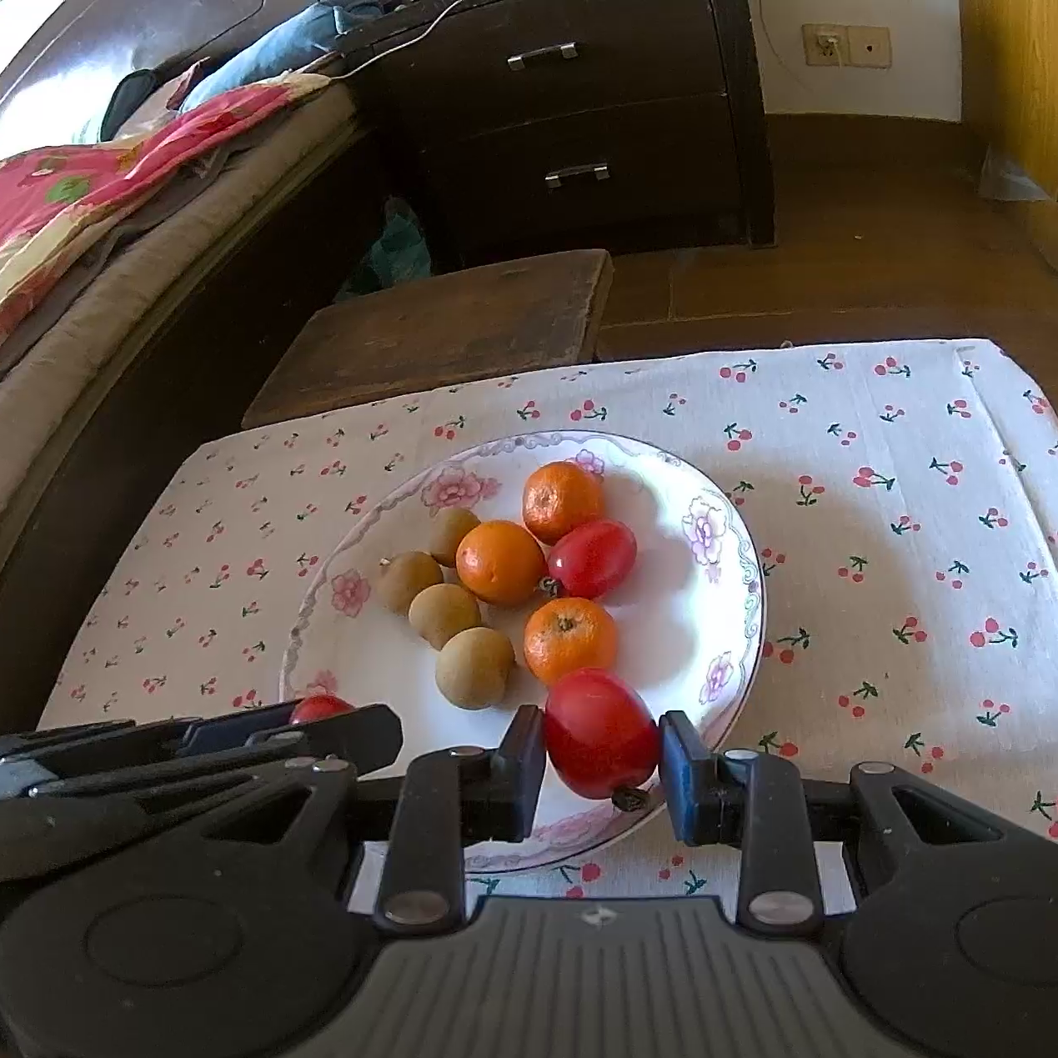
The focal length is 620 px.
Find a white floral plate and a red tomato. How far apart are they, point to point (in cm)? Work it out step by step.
White floral plate: pixel (686, 611), depth ≈ 22.5 cm
Red tomato: pixel (603, 743), depth ≈ 13.4 cm
Gap across the image ≈ 4.0 cm
Depth gap = 22.5 − 13.4 = 9.1 cm
Straight-line distance = √(gap across the image² + depth gap²) = √(4.0² + 9.1²) = 9.9 cm
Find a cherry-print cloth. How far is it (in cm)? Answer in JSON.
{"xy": [955, 630], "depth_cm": 20.2}
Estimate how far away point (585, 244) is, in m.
0.863
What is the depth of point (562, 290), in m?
0.404
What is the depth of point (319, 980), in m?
0.043
